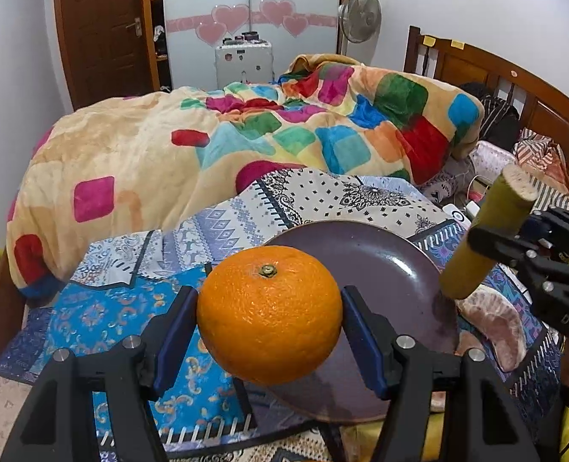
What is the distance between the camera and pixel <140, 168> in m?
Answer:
0.408 m
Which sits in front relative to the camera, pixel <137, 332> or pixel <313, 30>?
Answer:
pixel <137, 332>
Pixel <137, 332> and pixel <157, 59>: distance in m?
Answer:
1.930 m
